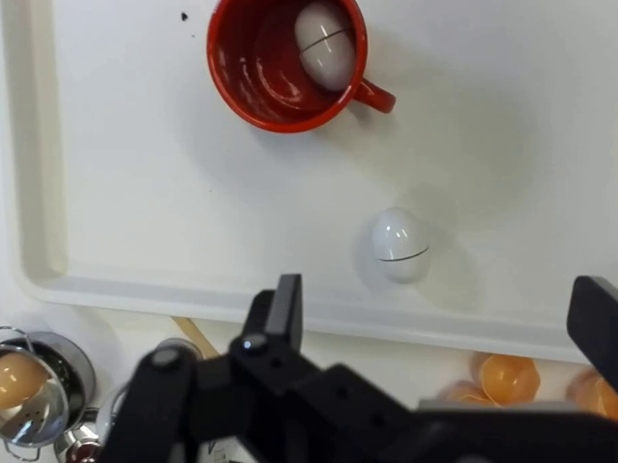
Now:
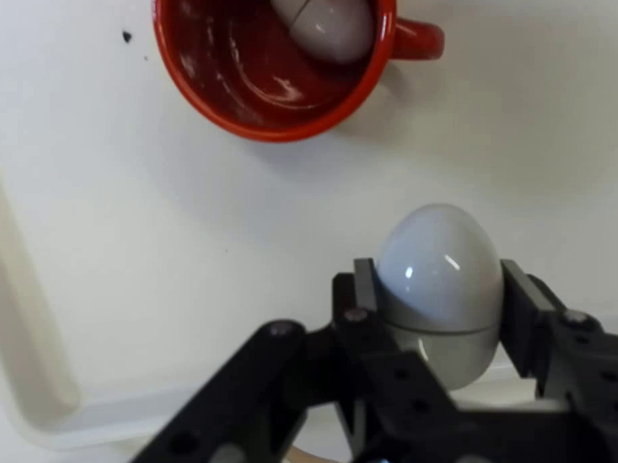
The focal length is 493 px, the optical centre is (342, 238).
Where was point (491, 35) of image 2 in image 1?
[441, 100]
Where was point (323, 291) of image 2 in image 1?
[273, 243]
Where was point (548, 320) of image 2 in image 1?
on the gripper
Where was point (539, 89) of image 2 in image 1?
[463, 147]
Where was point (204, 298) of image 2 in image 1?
[185, 222]
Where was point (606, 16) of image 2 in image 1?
[520, 112]
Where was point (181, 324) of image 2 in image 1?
[161, 236]
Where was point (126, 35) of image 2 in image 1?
[184, 15]
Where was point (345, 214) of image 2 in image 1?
[305, 192]
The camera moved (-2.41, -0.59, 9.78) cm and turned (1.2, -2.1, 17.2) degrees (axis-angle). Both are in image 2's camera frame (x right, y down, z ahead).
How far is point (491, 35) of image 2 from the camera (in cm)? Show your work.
Same point in image 1: (441, 100)
Lens distortion: small
Corrected for the turn = (441, 100) rotated by (-1.2, 2.1, -17.2) degrees = (415, 84)
Shift in x = 415 - 491 = -76 px
Pixels from centre = 415 - 342 = 73 px
Depth = (focal length × move right - pixels from centre × move ahead) / shift = (493 × (-2.41) - 73 × 9.78) / (-76) = (-1188.13 - 713.94) / (-76) = -1902.07 / (-76) = 25.0 cm
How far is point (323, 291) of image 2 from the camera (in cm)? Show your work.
Same point in image 1: (273, 243)
Lens distortion: small
Corrected for the turn = (273, 243) rotated by (-1.2, 2.1, -17.2) degrees = (297, 271)
Shift in x = 297 - 323 = -26 px
Pixels from centre = 297 - 342 = -45 px
Depth = (focal length × move right - pixels from centre × move ahead) / shift = (493 × (-2.41) - (-45) × 9.78) / (-26) = (-1188.13 - (-440.1)) / (-26) = -748.03 / (-26) = 28.8 cm
